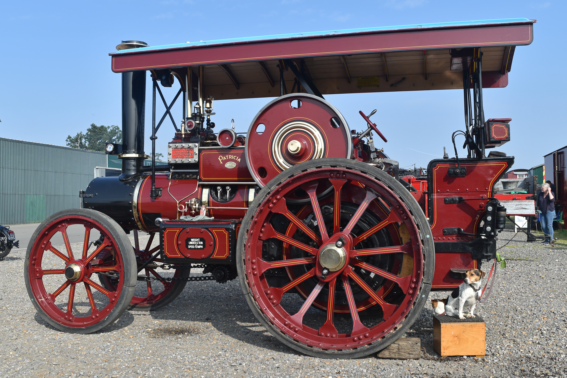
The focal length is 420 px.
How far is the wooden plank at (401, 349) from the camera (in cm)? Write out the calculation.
Edge pixels: (376, 354), (420, 355)
Physical span ≈ 33.4 cm
Span in pixels = √((420 - 376)² + (355 - 354)²) = 44 px
Depth = focal length · physical span / span in pixels = 420 · 33.4 / 44 = 318.8 cm
